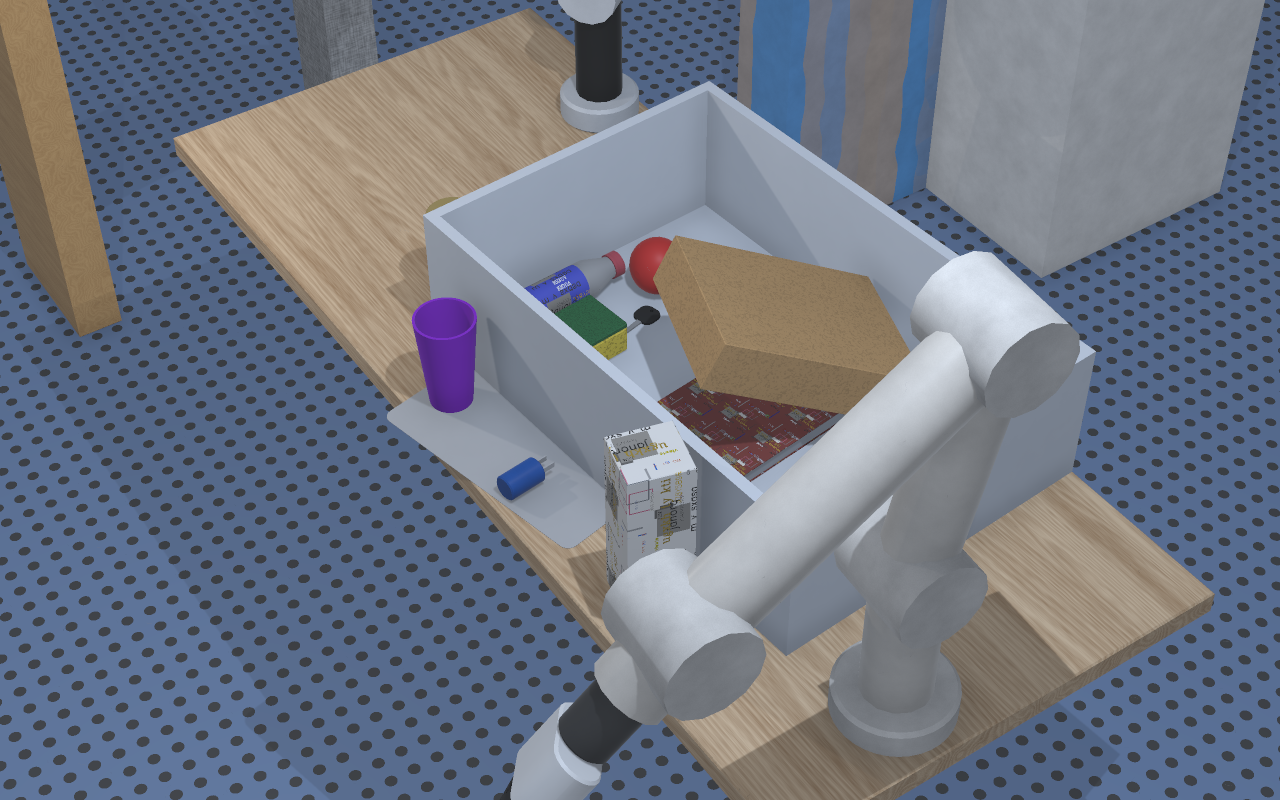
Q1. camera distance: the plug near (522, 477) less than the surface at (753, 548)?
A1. no

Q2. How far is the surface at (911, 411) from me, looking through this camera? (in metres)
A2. 1.62 metres

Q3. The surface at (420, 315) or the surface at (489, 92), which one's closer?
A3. the surface at (420, 315)

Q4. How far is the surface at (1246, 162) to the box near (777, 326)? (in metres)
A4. 2.17 metres

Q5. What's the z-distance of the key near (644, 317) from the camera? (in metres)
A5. 2.34 metres

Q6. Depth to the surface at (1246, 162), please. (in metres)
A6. 3.99 metres

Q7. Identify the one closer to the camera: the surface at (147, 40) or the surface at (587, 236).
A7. the surface at (587, 236)

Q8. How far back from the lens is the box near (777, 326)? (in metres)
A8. 2.11 metres

